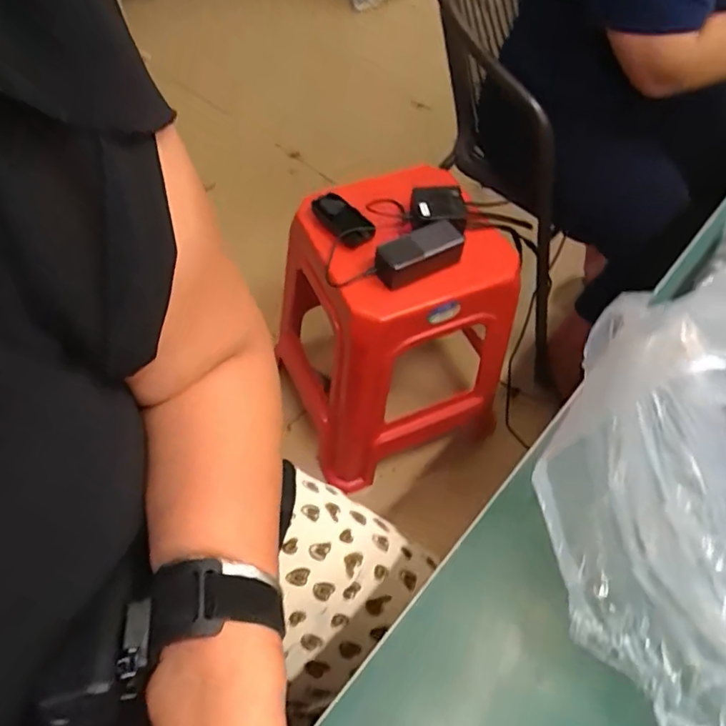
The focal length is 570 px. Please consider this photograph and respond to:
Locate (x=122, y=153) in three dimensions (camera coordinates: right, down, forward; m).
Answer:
(-0.088, -0.077, 0.208)

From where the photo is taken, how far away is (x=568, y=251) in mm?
1366

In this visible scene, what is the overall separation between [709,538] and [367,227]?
67.6cm

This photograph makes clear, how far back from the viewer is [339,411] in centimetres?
103.5

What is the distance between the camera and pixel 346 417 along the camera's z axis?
1032mm

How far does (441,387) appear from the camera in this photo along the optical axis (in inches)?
50.94

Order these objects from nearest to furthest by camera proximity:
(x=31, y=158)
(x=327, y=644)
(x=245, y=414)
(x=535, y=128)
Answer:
(x=31, y=158), (x=245, y=414), (x=327, y=644), (x=535, y=128)

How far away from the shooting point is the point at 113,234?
0.225m

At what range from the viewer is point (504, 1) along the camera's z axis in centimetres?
110.6

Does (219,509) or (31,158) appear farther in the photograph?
(219,509)

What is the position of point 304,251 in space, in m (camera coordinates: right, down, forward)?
(-0.095, -0.179, 0.916)

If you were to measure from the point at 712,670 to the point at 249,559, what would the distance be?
9.90 inches

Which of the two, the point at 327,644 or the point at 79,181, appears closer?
the point at 79,181

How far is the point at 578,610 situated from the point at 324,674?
27.2 centimetres

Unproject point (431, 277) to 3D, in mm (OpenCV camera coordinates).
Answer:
(103, -127, 849)

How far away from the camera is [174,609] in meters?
0.248

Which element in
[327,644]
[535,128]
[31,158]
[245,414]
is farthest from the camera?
[535,128]

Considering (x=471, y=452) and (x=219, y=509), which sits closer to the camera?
(x=219, y=509)

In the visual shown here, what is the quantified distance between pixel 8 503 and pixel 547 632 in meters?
0.307

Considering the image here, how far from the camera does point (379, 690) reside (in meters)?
0.360

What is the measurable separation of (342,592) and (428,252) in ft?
1.593

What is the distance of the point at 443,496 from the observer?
1.206 m

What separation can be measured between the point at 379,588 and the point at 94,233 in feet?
1.292
